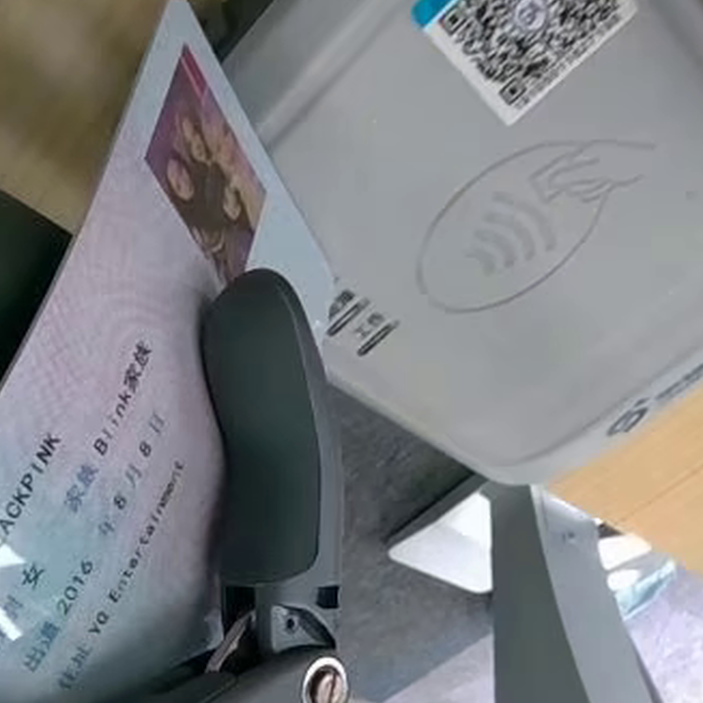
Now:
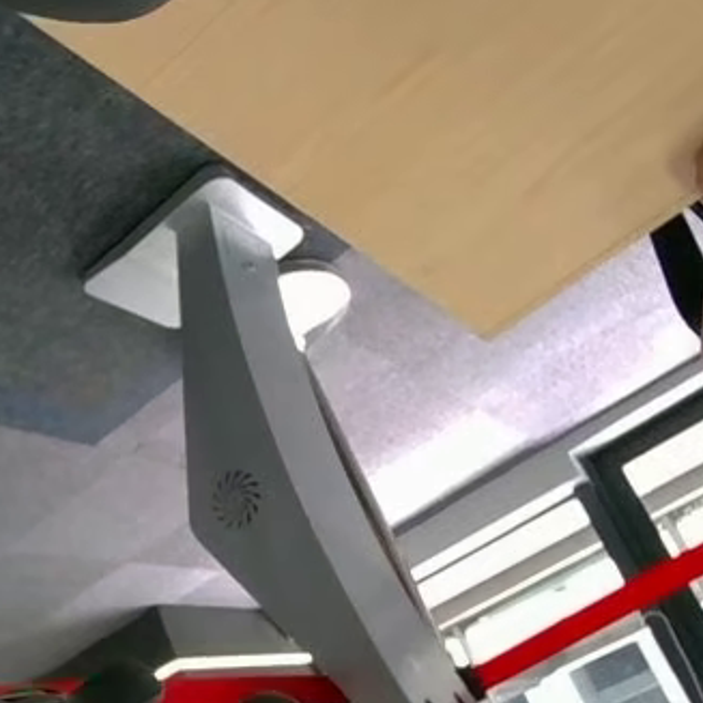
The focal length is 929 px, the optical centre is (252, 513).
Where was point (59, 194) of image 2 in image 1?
[371, 465]
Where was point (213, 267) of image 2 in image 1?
[532, 538]
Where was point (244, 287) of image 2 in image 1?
[564, 560]
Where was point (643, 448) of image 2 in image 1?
out of view
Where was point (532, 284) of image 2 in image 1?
out of view
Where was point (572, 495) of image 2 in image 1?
out of view
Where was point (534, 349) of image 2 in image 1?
out of view
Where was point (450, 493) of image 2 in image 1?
out of view
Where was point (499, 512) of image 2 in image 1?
out of view
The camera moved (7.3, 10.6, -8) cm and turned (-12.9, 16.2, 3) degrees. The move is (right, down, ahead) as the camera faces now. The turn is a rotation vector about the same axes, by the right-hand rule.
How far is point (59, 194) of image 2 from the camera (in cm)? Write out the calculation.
Match in image 1: (371, 465)
Lens distortion: small
Without the rotation = (371, 465) rotated by (12.9, -16.2, -3) degrees = (96, 248)
Parallax in y = 248 - 194 = 54 px
Pixels from centre = 248 - 513 = -265 px
Depth = (focal length * move down - pixels from centre * move ahead) / parallax = (929 * 10.6 - (-265) * (-8)) / 54 = (9847.4 - 2120) / 54 = 7727.4 / 54 = 143.1 cm
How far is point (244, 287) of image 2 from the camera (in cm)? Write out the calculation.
Match in image 1: (564, 560)
Lens distortion: small
Without the rotation = (564, 560) rotated by (12.9, -16.2, -3) degrees = (289, 342)
Parallax in y = 342 - 287 = 55 px
Pixels from centre = 342 - 513 = -171 px
Depth = (focal length * move down - pixels from centre * move ahead) / parallax = (929 * 10.6 - (-171) * (-8)) / 55 = (9847.4 - 1368) / 55 = 8479.4 / 55 = 154.2 cm
